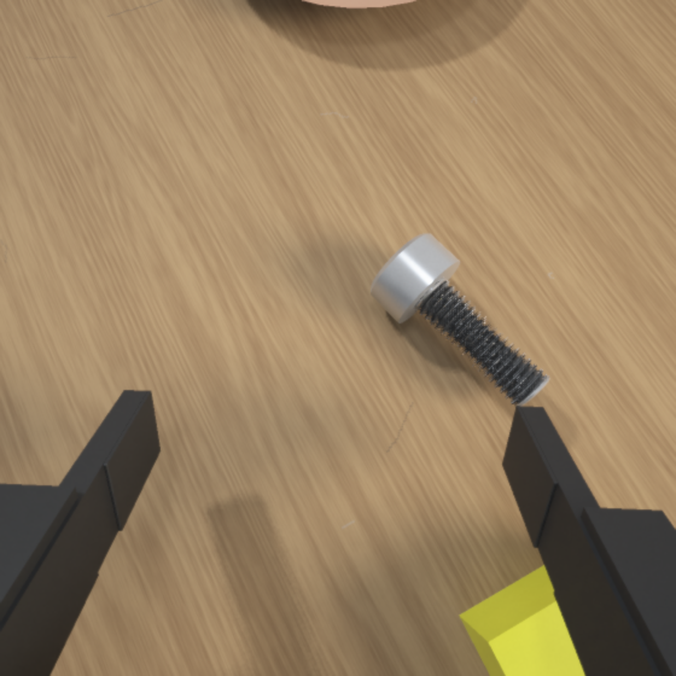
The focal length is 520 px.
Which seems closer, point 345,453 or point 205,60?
point 345,453

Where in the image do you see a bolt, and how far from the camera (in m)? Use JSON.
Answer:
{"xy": [441, 304], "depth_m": 0.177}

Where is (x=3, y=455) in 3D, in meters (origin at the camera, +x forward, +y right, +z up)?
(0.180, -0.116, -0.041)

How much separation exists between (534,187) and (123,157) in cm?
17.1

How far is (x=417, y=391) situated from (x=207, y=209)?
0.110 meters

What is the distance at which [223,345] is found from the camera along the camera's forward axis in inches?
7.60

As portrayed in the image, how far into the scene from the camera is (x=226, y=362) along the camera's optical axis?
0.627ft

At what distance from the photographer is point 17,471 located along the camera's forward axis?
0.586 ft

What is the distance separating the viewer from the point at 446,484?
181 mm

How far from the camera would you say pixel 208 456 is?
18.1 centimetres

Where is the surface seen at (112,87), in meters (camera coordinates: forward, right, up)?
(0.225, -0.098, 0.109)

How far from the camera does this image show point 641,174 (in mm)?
219

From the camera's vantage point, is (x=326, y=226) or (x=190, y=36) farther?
(x=190, y=36)

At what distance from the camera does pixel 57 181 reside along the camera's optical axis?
0.211 m

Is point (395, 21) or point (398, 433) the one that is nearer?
point (398, 433)

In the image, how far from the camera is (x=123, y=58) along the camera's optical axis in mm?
230

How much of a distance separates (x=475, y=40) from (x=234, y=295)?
162mm

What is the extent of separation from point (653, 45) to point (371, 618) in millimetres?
272
